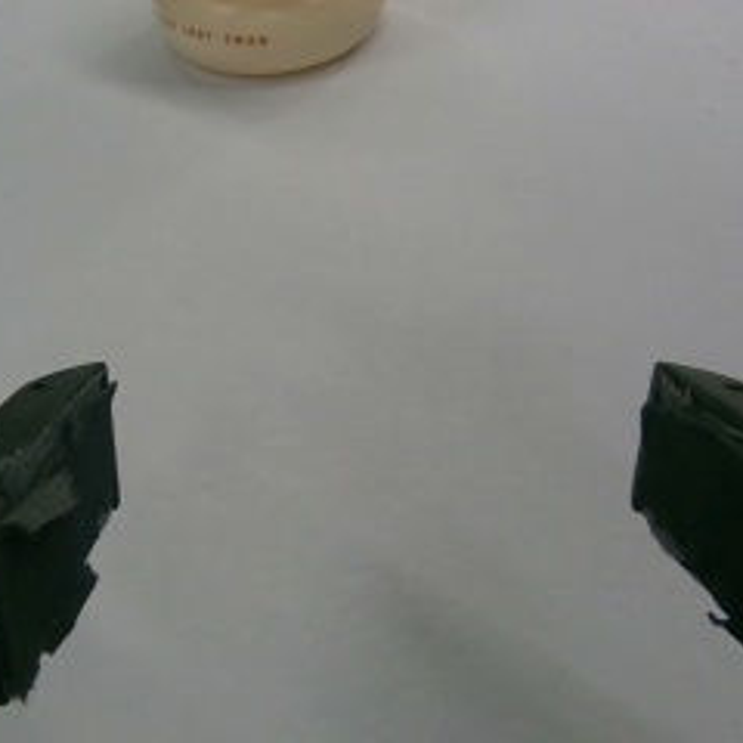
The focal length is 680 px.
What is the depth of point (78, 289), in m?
0.215
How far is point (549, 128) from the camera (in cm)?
24.8
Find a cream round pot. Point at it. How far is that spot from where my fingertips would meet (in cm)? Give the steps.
Where the fingertips would meet: at (364, 410), depth ≈ 11.2 cm
Cream round pot: at (243, 38), depth ≈ 26.5 cm
Ahead = object depth - fingertip depth = 26.5 - 11.2 = 15.3 cm
Right of the fingertips ≈ -3.6 cm
Down from the fingertips ≈ -13.8 cm
Straight-line distance = √(ahead² + right² + down²) = √(15.3² + (-3.6)² + (-13.8)²) = 20.9 cm
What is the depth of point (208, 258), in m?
0.219
